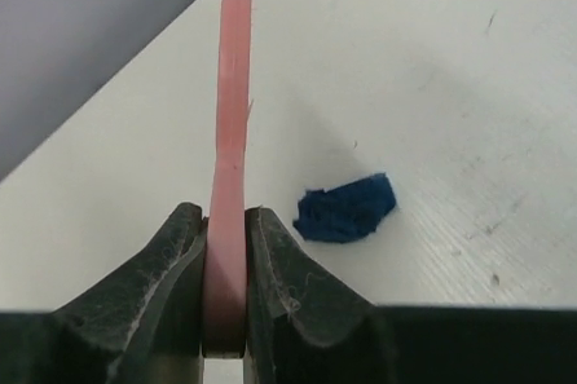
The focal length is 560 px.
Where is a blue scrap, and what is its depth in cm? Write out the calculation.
Location: (343, 211)
Opposite edges: (338, 188), (352, 241)
Apparent size = √((352 - 338)² + (241 - 188)²) = 55 px
True size ≈ 3.4 cm
Depth = focal length × true size / apparent size = 560 × 3.4 / 55 = 34.6 cm
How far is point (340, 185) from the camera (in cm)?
35.8
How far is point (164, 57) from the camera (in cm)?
46.0
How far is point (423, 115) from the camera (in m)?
0.352
